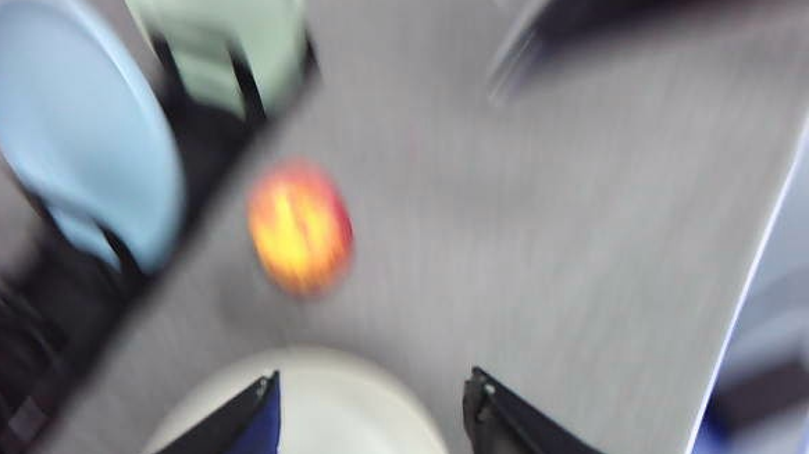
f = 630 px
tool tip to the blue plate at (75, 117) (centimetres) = 43
